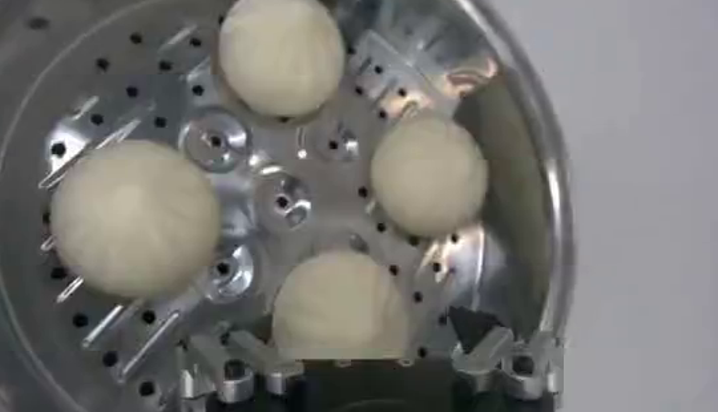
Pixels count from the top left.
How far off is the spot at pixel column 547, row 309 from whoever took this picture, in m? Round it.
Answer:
0.23 metres
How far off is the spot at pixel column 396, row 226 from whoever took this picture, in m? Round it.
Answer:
0.28 metres
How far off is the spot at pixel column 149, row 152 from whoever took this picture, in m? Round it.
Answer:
0.20 metres
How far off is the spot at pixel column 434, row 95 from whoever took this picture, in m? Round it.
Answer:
0.30 metres
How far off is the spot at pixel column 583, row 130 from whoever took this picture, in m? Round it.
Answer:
0.43 metres
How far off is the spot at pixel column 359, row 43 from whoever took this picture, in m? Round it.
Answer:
0.30 metres
